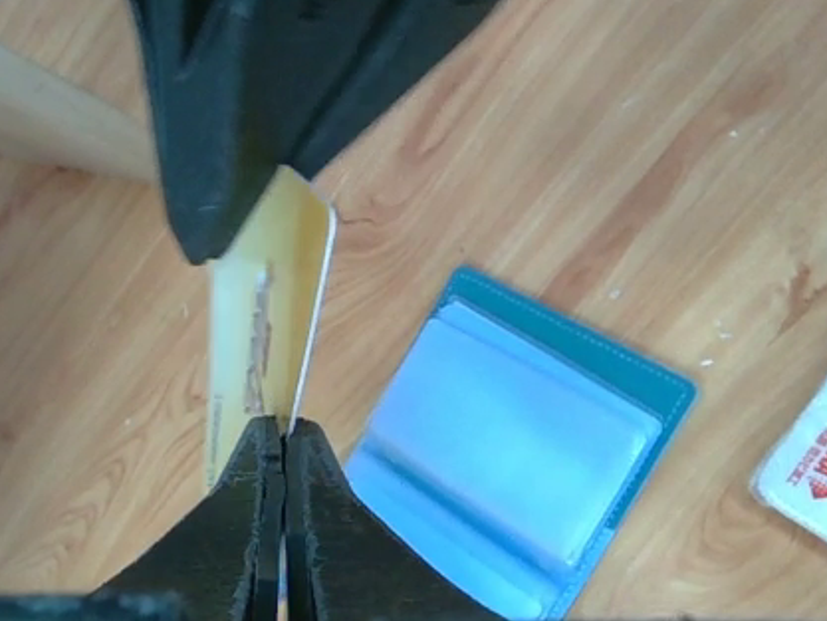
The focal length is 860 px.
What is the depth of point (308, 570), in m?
0.084
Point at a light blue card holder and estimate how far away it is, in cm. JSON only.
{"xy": [520, 457], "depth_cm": 31.3}
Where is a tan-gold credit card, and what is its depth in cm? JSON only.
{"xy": [270, 328], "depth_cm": 15.6}
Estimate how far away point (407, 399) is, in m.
0.343
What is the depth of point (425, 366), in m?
0.341
